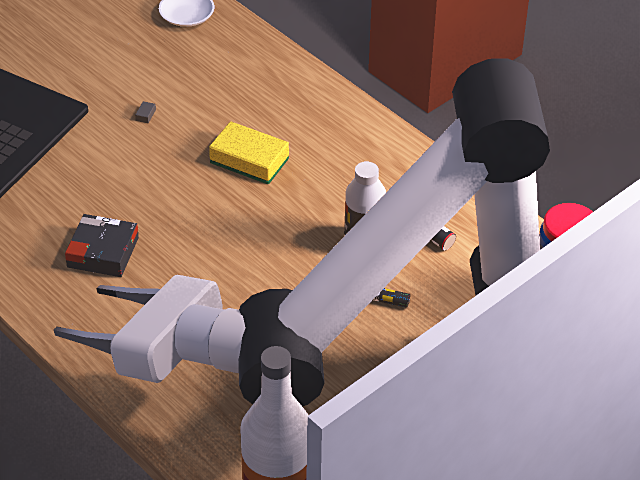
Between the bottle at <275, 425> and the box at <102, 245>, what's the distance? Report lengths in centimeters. 53
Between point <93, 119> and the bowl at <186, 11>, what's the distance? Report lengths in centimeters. 27
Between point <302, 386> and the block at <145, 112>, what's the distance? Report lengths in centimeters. 70
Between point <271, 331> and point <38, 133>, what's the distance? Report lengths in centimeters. 69
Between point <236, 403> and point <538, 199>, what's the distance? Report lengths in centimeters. 150
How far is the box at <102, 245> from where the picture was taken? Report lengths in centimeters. 214
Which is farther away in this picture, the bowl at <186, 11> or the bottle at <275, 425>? bowl
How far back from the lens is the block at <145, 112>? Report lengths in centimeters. 235
